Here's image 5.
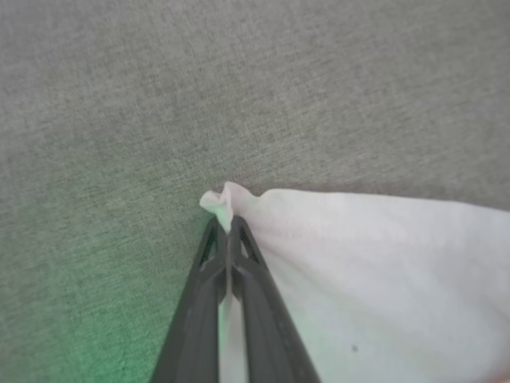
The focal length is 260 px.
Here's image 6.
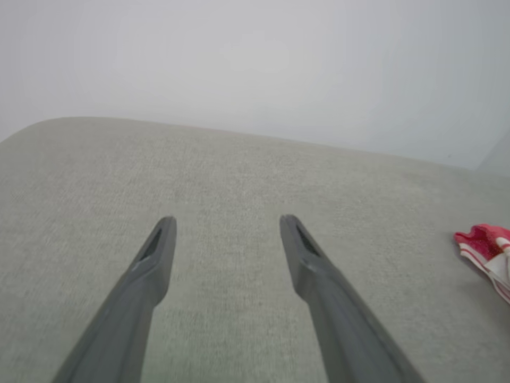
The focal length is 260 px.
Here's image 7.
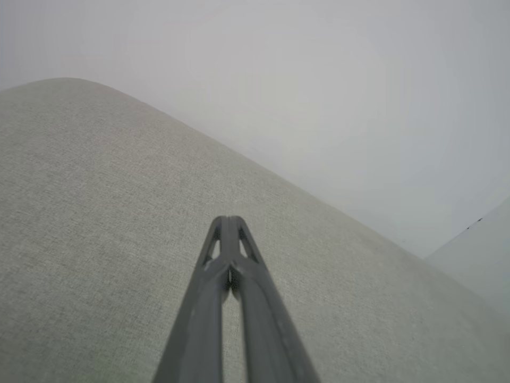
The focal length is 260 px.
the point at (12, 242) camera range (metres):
0.161
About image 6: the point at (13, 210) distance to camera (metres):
0.213
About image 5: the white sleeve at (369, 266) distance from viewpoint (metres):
0.105
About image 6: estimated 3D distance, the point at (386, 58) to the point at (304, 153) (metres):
0.334
